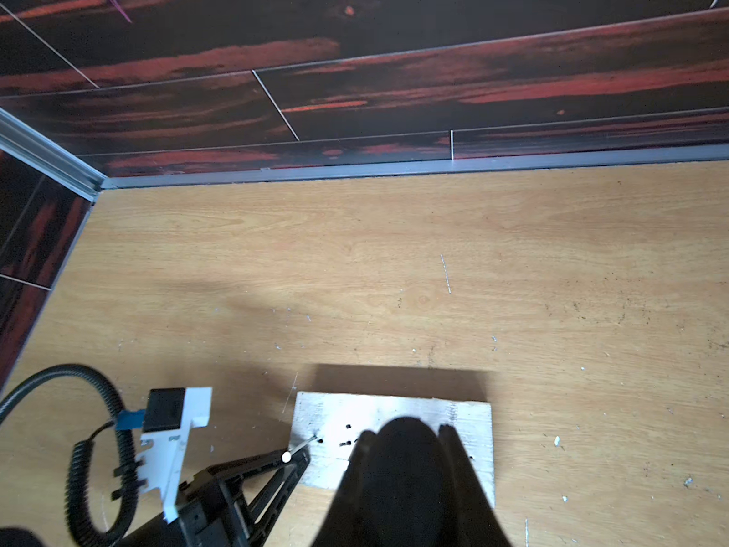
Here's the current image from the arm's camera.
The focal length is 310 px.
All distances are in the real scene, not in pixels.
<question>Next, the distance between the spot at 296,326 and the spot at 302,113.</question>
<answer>26.3 cm.</answer>
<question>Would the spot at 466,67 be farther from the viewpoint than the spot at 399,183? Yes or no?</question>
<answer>No.</answer>
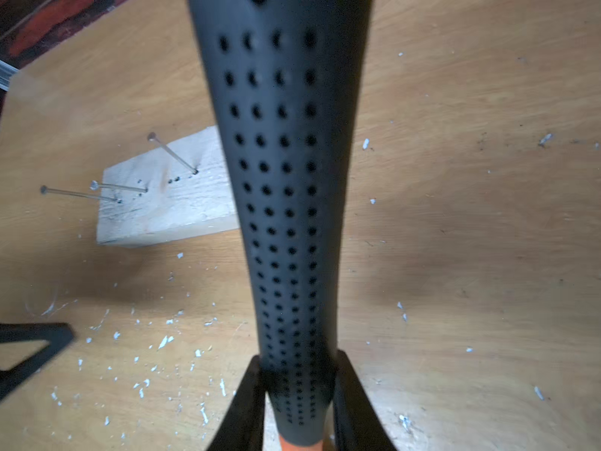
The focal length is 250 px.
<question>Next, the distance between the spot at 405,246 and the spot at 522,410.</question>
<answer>10.4 cm.</answer>
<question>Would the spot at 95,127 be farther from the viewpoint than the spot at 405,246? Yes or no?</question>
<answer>Yes.</answer>
